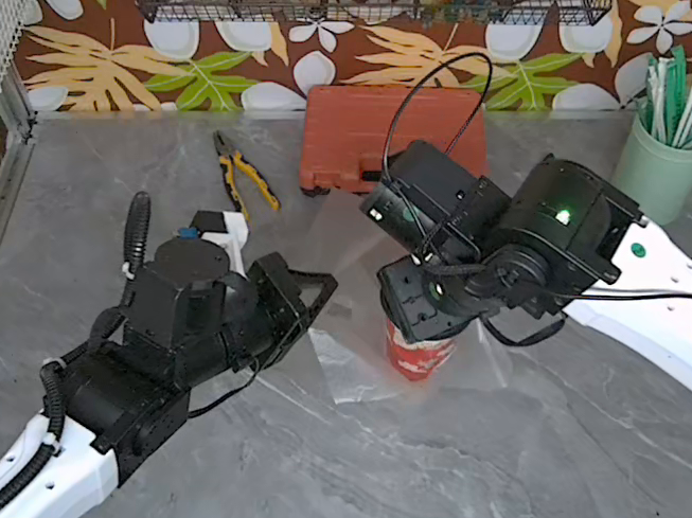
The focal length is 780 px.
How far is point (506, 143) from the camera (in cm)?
124.1
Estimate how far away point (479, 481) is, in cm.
87.6
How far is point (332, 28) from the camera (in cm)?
114.6
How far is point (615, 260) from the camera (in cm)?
44.6
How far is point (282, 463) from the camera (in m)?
0.89
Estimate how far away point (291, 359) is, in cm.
71.2
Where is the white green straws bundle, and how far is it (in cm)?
(684, 107), 102.6 cm
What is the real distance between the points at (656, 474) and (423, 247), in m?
0.55
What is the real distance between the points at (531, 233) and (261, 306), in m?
0.29
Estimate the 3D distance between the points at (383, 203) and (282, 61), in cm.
71.8
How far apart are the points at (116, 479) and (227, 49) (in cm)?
76.5
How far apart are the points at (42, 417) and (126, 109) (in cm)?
81.3
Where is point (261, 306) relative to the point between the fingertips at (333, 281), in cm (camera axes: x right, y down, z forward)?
-5.9, 1.1, -9.4
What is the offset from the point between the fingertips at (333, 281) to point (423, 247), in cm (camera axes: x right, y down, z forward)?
6.6, -4.9, -23.3
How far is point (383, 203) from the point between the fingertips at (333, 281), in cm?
25.1
